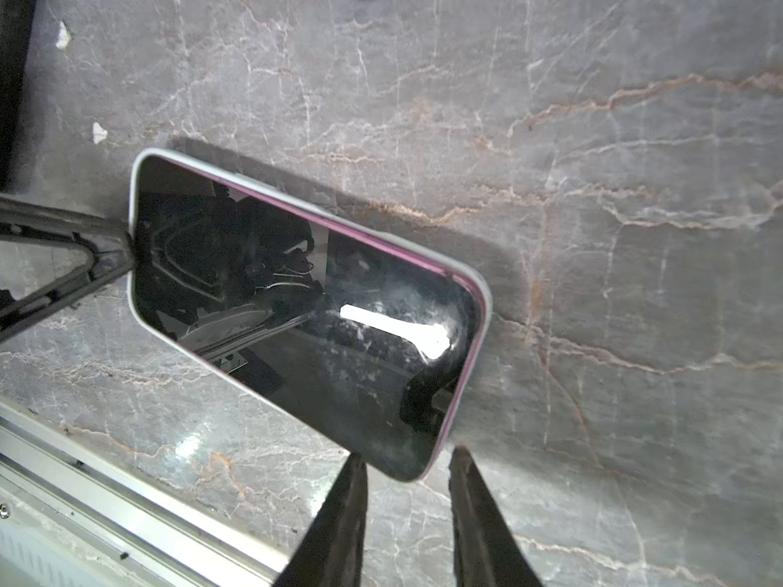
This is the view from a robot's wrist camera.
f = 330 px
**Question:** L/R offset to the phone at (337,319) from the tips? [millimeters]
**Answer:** It comes to 23 millimetres to the left.

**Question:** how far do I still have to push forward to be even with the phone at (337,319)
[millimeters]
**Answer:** Estimated 39 millimetres.

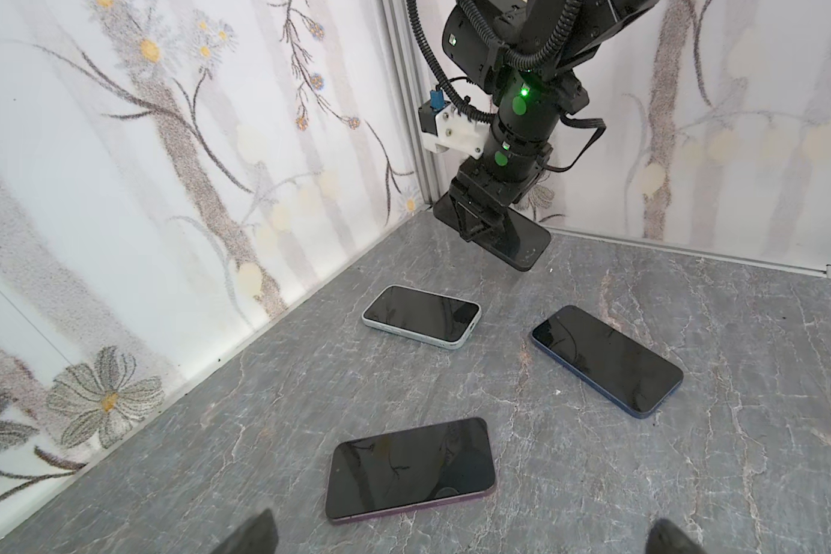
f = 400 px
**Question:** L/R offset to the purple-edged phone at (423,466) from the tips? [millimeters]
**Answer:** It comes to 28 millimetres to the left.

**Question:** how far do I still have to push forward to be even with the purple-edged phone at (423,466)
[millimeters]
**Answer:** Estimated 196 millimetres.

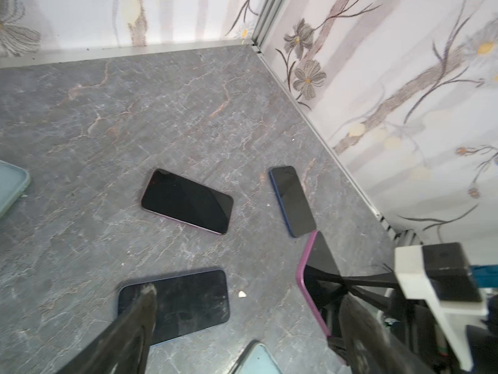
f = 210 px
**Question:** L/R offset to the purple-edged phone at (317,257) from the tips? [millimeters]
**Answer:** It comes to 79 millimetres to the right.

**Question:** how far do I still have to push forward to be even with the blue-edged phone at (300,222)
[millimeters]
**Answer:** Estimated 294 millimetres.

